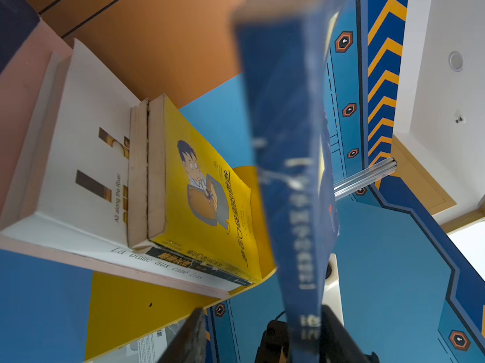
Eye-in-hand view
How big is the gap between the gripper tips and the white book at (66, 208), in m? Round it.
Around 0.12 meters
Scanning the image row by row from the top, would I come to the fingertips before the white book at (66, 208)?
No
